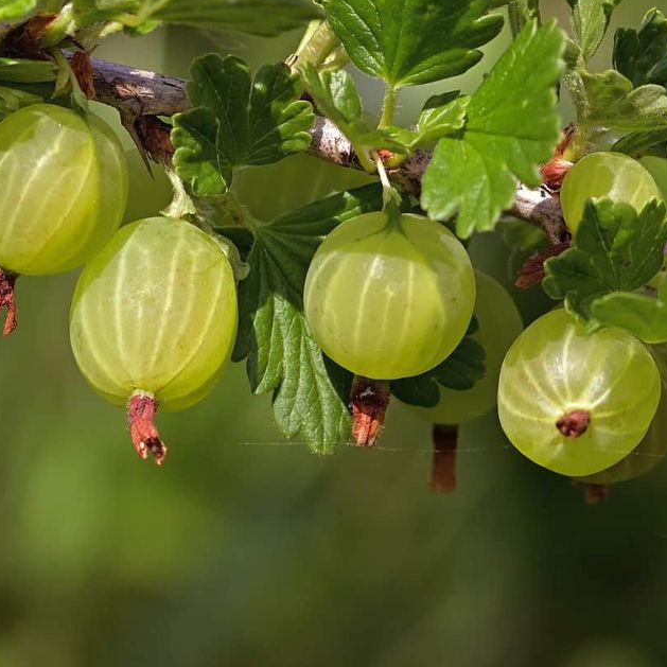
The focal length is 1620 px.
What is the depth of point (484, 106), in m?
0.159
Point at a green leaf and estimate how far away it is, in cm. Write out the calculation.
Pixel: (288, 327)
Endpoints: (291, 437), (297, 210)
Apparent size = √((297 − 291)² + (437 − 210)²) = 227 px
Real size ≈ 2.5 cm
Depth = focal length × real size / apparent size = 1620 × 2.5 / 227 = 17.8 cm
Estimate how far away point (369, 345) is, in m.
0.161
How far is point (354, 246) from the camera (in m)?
0.164
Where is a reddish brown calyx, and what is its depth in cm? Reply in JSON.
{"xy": [145, 427], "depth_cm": 16.1}
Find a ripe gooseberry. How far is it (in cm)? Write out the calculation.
Pixel: (155, 322)
Endpoints: (138, 452), (168, 218)
Apparent size = √((168 − 138)² + (452 − 218)²) = 236 px
Real size ≈ 2.4 cm
Depth = focal length × real size / apparent size = 1620 × 2.4 / 236 = 16.5 cm
